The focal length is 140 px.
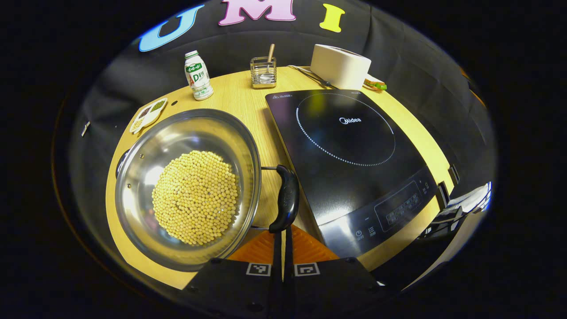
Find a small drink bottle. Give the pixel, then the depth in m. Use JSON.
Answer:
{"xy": [197, 75], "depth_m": 0.273}

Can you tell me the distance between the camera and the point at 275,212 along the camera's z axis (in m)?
0.193

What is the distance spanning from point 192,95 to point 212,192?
17.44 inches

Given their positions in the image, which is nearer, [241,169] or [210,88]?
[241,169]

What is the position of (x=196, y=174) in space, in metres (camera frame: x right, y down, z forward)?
(-0.148, 0.024, 0.208)

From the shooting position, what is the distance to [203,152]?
227mm

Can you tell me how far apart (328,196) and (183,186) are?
0.227 meters

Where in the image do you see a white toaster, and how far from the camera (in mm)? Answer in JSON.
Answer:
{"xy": [339, 66], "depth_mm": 306}

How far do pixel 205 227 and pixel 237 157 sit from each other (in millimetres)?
133

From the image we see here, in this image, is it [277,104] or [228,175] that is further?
[277,104]

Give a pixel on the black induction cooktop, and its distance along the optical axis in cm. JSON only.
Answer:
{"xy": [350, 146], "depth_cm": 20.0}

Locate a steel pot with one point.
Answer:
(146, 150)

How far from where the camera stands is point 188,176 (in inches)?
8.08

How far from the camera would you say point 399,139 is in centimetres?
21.2

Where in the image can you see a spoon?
[271, 53]

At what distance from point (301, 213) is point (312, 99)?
244 millimetres

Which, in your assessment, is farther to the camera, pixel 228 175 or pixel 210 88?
pixel 210 88

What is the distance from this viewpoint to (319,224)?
14.2cm

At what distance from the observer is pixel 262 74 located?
1.159 feet

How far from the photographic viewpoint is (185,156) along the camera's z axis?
0.222 meters

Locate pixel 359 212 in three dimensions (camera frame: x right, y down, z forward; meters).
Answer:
(0.095, 0.071, 0.147)

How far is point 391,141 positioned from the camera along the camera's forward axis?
209mm
